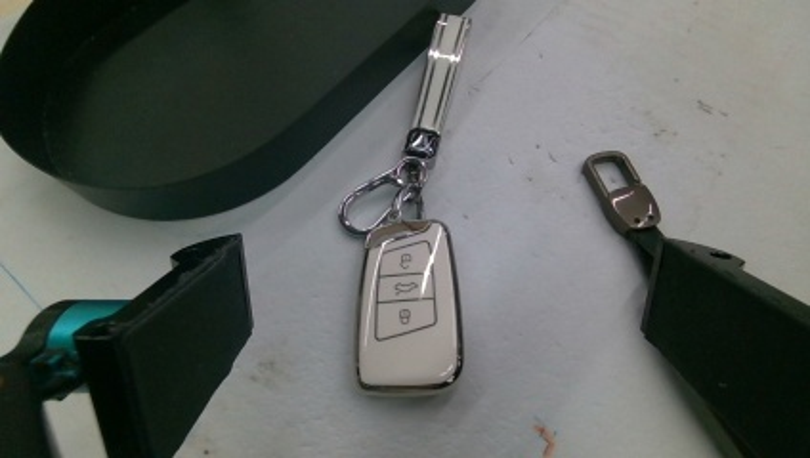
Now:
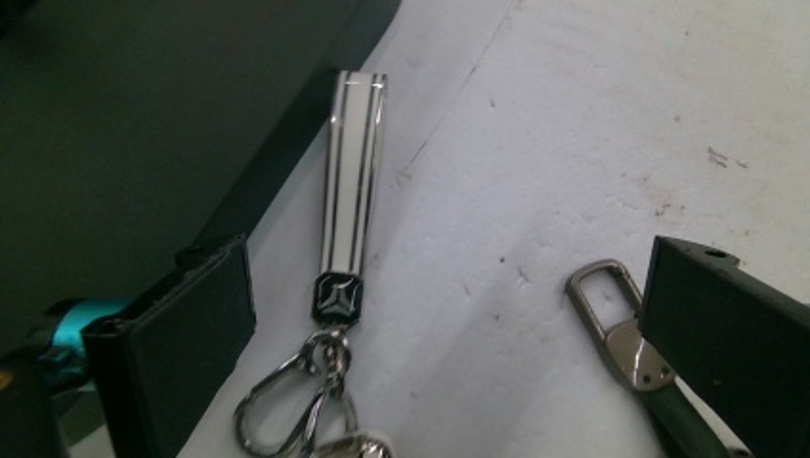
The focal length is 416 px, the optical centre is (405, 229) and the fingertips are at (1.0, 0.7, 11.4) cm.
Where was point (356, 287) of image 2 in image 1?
[435, 139]
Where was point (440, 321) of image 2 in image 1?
[489, 175]
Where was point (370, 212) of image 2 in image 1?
[449, 103]
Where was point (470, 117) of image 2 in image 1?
[524, 61]
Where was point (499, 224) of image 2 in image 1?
[538, 125]
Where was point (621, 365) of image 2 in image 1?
[619, 211]
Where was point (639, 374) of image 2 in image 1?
[631, 217]
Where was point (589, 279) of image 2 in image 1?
[600, 165]
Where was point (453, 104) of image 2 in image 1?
[513, 52]
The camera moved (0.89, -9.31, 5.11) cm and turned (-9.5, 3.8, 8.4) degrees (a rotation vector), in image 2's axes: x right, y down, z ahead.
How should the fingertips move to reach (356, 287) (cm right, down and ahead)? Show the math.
In image 1: (435, 139)
Lens distortion: small
Without the rotation = (435, 139) rotated by (9.5, -3.8, -8.4) degrees = (389, 62)
Shift in y = 62 - 287 = -225 px
Pixels from centre = 62 - 229 = -167 px
Depth = (focal length * move down - pixels from centre * move ahead) / shift = (416 * (-9.31) - (-167) * 5.11) / (-225) = (-3872.96 - (-853.37)) / (-225) = -3019.59 / (-225) = 13.4 cm
Right of the camera = (x - centre x) * depth / focal length = (356 - 405) * 13.4 / 416 = -1.6 cm
Down from the camera = (y - centre y) * depth / focal length = (287 - 229) * 13.4 / 416 = 1.9 cm
From the fingertips = (right, down, depth) - fingertips = (-1.6, 1.9, 13.4) - (1.0, 0.7, 11.4) = (-2.6, 1.2, 2.0) cm
Between the fingers? no
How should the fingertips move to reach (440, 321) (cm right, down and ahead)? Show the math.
In image 1: (489, 175)
Lens distortion: small
Without the rotation = (489, 175) rotated by (9.5, -3.8, -8.4) degrees = (449, 94)
Shift in y = 94 - 321 = -227 px
Pixels from centre = 94 - 229 = -135 px
Depth = (focal length * move down - pixels from centre * move ahead) / shift = (416 * (-9.31) - (-135) * 5.11) / (-227) = (-3872.96 - (-689.85)) / (-227) = -3183.11 / (-227) = 14.0 cm
Right of the camera = (x - centre x) * depth / focal length = (440 - 405) * 14.0 / 416 = 1.2 cm
Down from the camera = (y - centre y) * depth / focal length = (321 - 229) * 14.0 / 416 = 3.1 cm
From the fingertips = (right, down, depth) - fingertips = (1.2, 3.1, 14.0) - (1.0, 0.7, 11.4) = (0.2, 2.4, 2.6) cm
Between the fingers? no
